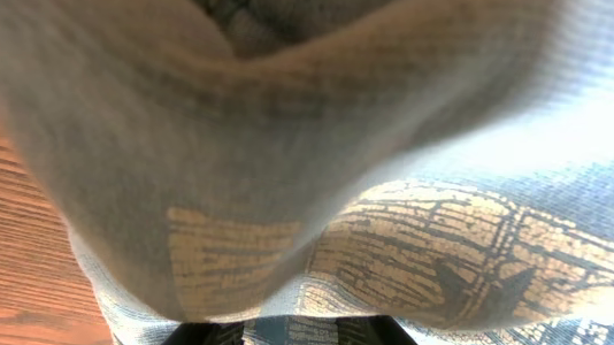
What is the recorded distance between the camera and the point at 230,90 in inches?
2.69

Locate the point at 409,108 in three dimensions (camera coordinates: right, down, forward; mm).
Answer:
(19, -12, 69)

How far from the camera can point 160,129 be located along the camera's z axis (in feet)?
0.23

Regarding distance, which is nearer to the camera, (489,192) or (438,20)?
(438,20)

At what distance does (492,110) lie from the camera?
70mm

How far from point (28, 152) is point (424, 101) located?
0.09 meters

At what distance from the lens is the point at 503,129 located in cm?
7.3

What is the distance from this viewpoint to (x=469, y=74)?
0.216 feet

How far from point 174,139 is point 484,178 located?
6.5cm

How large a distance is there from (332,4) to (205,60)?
0.082ft

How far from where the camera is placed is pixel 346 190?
0.08 meters

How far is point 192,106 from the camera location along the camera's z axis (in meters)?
0.07

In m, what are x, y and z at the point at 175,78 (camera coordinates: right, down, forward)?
(-0.024, -0.017, 0.067)

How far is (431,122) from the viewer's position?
0.07m

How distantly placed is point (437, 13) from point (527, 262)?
2.42 inches

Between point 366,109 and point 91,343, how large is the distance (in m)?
0.15

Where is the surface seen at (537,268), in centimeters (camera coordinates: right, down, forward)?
(5.4, 2.2, 8.9)

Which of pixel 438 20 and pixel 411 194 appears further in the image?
pixel 411 194

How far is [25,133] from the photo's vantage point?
0.08 metres

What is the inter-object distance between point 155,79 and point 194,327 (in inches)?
1.79
